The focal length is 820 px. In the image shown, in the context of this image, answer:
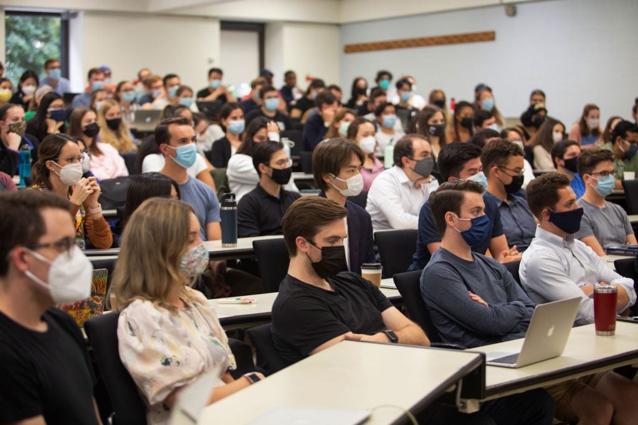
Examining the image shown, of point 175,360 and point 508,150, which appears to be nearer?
point 175,360

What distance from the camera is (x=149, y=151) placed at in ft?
19.2

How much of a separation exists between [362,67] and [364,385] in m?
14.0

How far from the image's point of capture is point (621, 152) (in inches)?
316

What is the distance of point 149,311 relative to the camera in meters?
2.40

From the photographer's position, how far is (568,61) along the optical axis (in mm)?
12359

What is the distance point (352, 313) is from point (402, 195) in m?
2.29

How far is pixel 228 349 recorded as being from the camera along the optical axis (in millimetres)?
2619

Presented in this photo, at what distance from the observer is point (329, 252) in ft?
9.50

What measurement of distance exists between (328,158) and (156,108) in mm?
6369

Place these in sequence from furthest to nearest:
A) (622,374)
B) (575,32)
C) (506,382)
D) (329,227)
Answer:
(575,32) → (622,374) → (329,227) → (506,382)

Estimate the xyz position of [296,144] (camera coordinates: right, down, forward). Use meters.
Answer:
(-0.26, -0.78, 9.34)

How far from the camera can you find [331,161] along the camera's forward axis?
437cm

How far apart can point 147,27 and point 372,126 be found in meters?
8.16

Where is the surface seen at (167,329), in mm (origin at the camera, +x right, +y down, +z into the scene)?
(-446, 345, 2414)

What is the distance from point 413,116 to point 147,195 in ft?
17.1

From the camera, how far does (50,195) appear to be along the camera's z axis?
2068 millimetres

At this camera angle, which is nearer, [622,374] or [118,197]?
[622,374]

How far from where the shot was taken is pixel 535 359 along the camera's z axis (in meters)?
2.69

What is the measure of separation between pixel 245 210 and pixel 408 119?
5326 millimetres

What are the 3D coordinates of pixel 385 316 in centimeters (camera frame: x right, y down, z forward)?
(26, 40, 312)

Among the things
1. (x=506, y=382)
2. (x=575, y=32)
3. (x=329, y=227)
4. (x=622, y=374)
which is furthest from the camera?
(x=575, y=32)

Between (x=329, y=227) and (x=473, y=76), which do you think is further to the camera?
(x=473, y=76)
